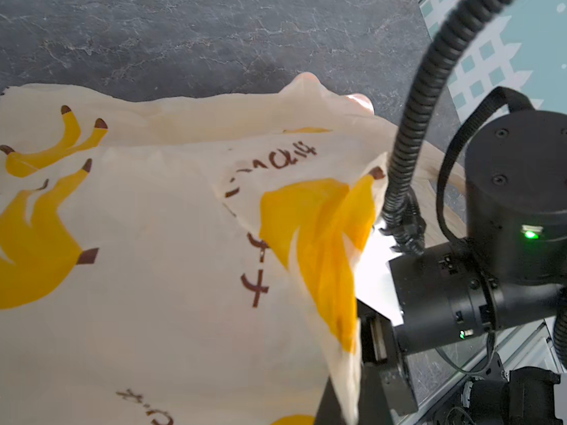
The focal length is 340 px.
Operator: Need the farther of the surface at column 566, row 131 and the surface at column 524, row 44 from the camera.
Robot: the surface at column 524, row 44
Operator: Need the farther of the surface at column 519, row 310 and the surface at column 227, row 68 from the camera.
Robot: the surface at column 227, row 68
Operator: Need the farther of the surface at column 101, row 51 and the surface at column 248, row 44 from the camera.
Robot: the surface at column 248, row 44
